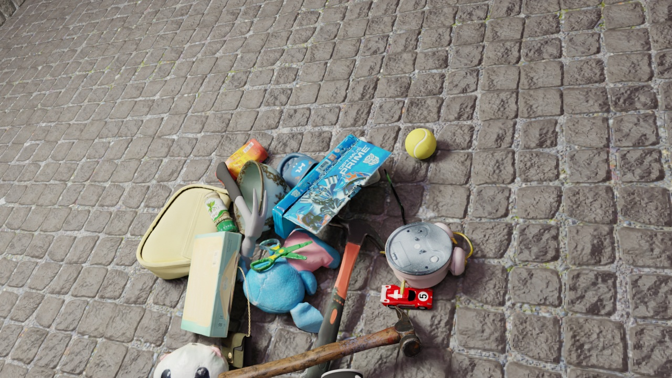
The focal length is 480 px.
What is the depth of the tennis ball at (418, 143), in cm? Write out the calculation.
Edges: (404, 143), (436, 143)
Actual size ≈ 6.8 cm
Apparent size = 436 - 404 = 32 px
Distance from the camera = focal length · actual size / apparent size = 480 · 6.8 / 32 = 102.0 cm
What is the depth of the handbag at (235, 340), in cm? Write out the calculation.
Edges: (238, 267), (237, 368)
Actual size ≈ 19.0 cm
Apparent size = √((238 - 237)² + (368 - 267)²) = 101 px
Distance from the camera = focal length · actual size / apparent size = 480 · 19.0 / 101 = 90.3 cm
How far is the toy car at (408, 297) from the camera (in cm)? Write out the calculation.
Edges: (380, 296), (433, 297)
Actual size ≈ 9.4 cm
Apparent size = √((433 - 380)² + (297 - 296)²) = 53 px
Distance from the camera = focal length · actual size / apparent size = 480 · 9.4 / 53 = 85.1 cm
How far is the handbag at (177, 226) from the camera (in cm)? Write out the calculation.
Edges: (213, 186), (155, 275)
Actual size ≈ 24.4 cm
Apparent size = √((213 - 155)² + (275 - 186)²) = 106 px
Distance from the camera = focal length · actual size / apparent size = 480 · 24.4 / 106 = 110.5 cm
